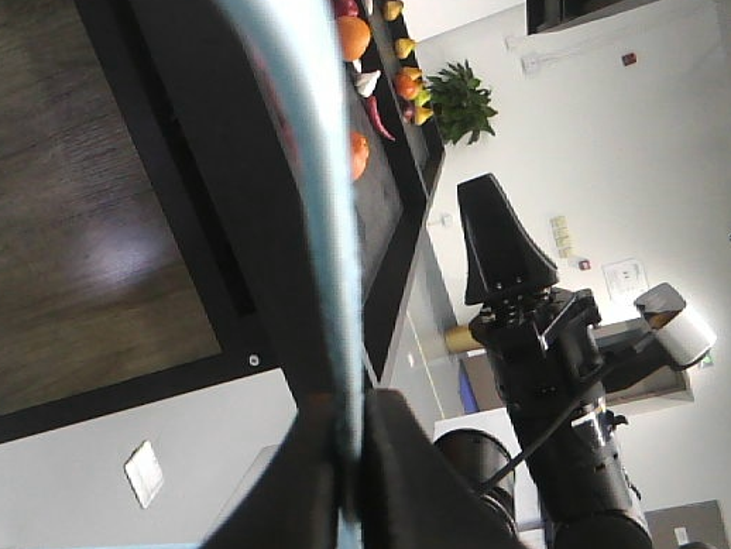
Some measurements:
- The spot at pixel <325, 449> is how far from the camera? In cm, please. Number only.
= 9.5
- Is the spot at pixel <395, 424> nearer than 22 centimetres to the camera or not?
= yes
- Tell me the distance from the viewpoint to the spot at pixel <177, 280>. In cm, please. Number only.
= 85.6
